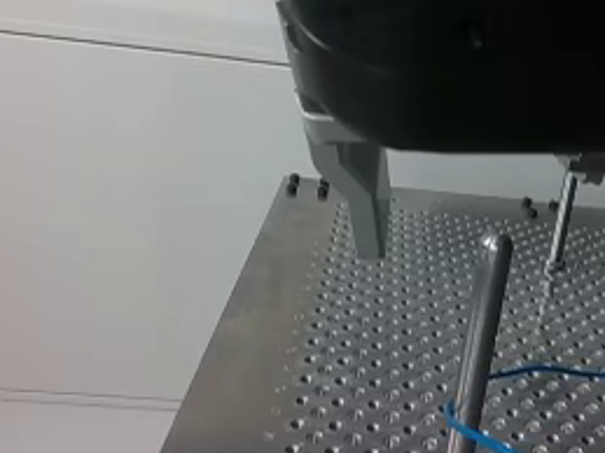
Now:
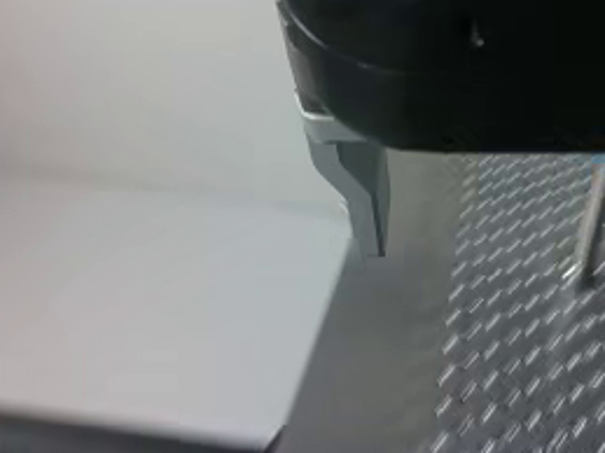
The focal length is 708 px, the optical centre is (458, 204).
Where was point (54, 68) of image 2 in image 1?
out of view
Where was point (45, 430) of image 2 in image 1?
out of view
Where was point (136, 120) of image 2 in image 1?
out of view
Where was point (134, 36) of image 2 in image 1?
out of view
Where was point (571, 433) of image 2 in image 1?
out of view
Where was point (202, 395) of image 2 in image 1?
out of view
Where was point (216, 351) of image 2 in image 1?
out of view
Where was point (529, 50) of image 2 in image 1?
on the gripper
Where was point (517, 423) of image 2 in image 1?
out of view
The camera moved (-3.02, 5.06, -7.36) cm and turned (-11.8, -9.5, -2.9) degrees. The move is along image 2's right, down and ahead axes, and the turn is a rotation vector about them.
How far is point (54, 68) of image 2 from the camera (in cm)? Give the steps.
Same point in image 1: out of view, so can't triangulate
Depth by eye ≈ 140.8 cm
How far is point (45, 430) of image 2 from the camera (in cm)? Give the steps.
Same point in image 1: out of view, so can't triangulate
Depth by eye ≈ 30.8 cm
